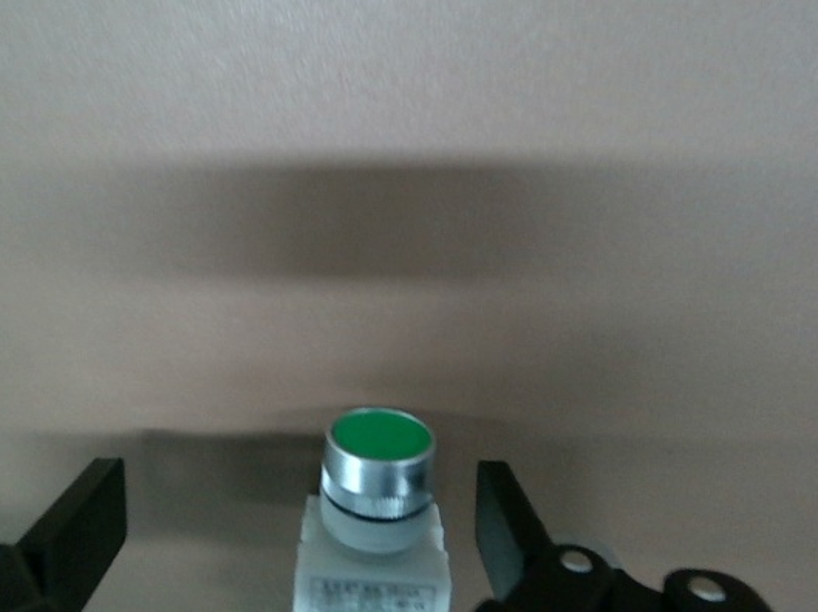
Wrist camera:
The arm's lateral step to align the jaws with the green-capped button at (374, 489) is 1.8 centimeters to the right.
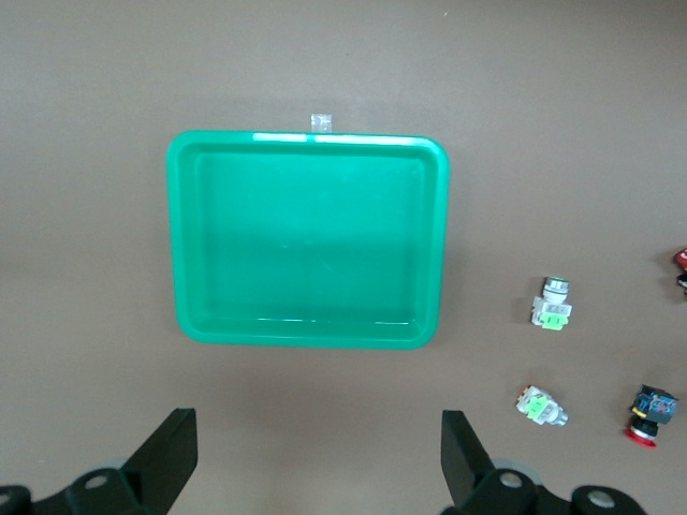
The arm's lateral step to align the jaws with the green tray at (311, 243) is 3.5 centimeters to the left.
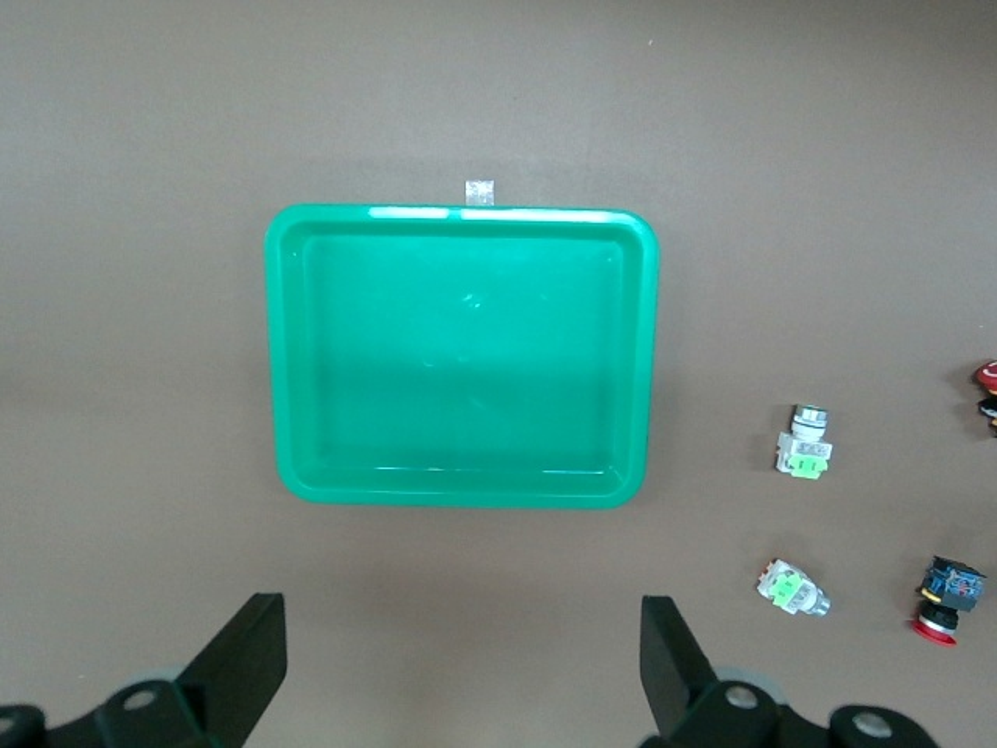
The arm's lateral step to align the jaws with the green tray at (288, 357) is 17.8 centimeters to the left.
